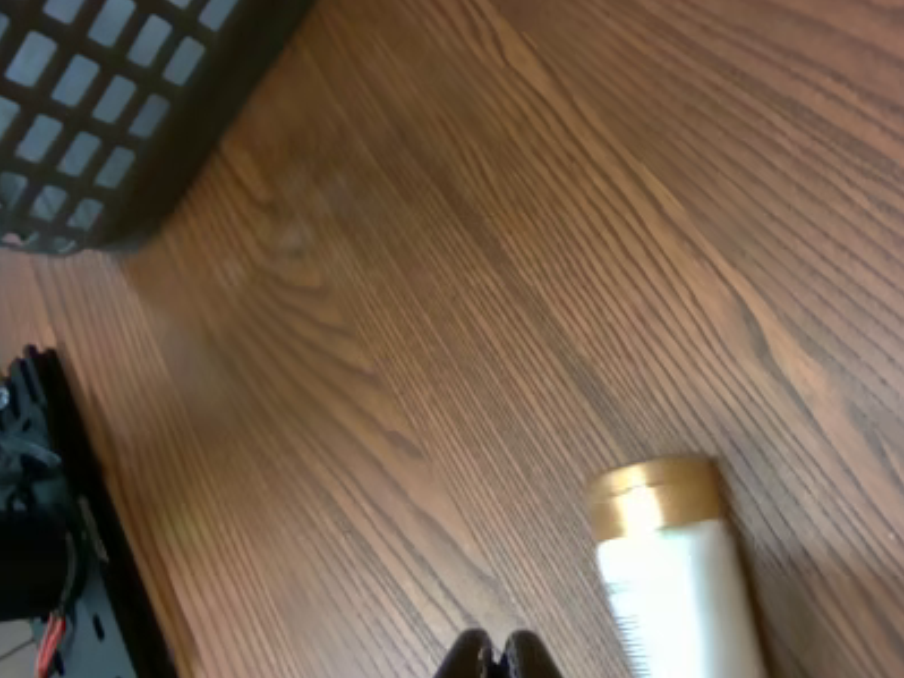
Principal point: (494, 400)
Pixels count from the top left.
(1) Relative to the point where the closed fingertips meet, find the position of the tube along the camera axes x right, y down, z forward. Give the answer in millimeters.
Solution: [62, 23, 163]
